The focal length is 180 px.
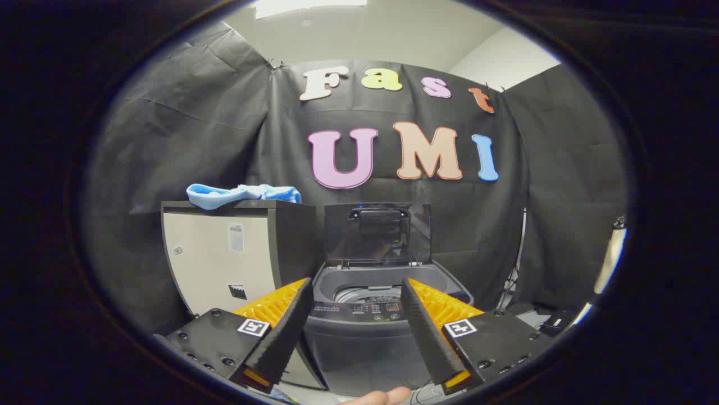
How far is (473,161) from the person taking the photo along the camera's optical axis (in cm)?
78.2

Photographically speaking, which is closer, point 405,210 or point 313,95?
point 405,210

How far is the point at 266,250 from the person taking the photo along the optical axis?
0.27 m

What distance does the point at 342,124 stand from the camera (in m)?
0.74

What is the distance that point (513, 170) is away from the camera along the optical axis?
0.80m

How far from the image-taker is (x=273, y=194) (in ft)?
1.23

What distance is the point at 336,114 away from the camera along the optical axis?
2.431 feet

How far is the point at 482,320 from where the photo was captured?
60mm

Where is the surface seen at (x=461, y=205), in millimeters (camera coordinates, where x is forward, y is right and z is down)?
(783, 458, -27)

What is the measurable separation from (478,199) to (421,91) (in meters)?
0.73

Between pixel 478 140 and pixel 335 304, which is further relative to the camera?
pixel 478 140

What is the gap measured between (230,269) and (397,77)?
46.74 inches

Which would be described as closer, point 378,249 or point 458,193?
point 378,249

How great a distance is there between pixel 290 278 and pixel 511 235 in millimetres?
1121

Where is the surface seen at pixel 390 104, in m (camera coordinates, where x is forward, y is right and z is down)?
(0.752, 0.126, -0.585)

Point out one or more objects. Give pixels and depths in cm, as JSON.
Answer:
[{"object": "tall cabinet", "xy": [224, 259], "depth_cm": 26.4}, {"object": "grey top-loading washing machine", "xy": [359, 323], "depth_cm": 26.8}]

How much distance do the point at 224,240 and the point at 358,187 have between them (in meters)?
0.57

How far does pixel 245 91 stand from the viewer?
530 millimetres
